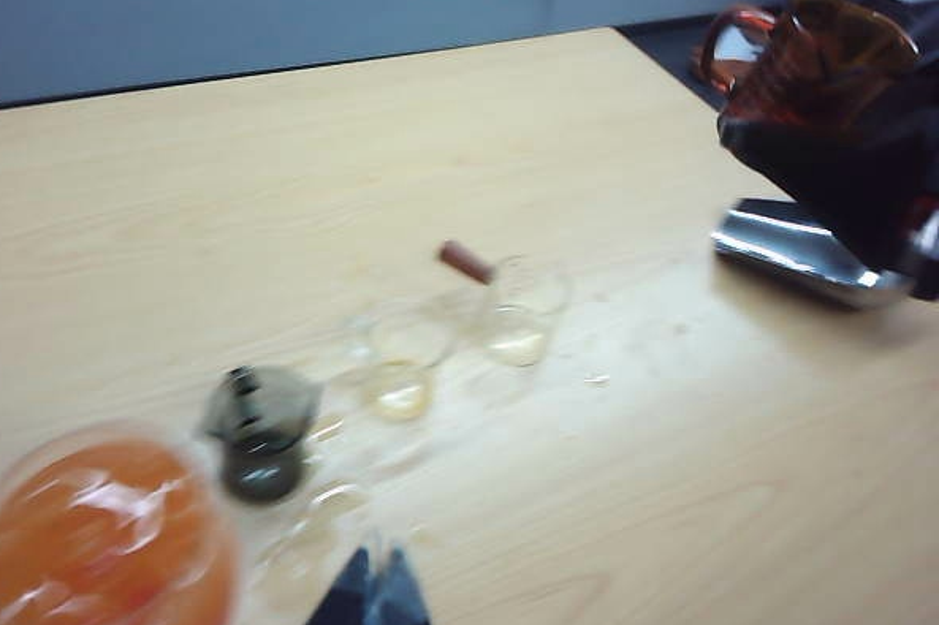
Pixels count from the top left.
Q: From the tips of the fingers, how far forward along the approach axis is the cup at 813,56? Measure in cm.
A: Estimated 22.5 cm.
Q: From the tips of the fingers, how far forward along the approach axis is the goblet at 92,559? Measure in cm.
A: Estimated 8.1 cm.
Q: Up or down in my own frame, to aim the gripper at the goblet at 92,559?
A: It's down in the gripper's frame.
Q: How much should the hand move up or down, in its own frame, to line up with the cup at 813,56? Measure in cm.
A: It's 2.4 cm up.
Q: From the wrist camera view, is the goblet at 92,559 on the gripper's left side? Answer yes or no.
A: yes
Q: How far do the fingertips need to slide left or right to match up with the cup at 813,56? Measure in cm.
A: About 14.9 cm to the right, I think.
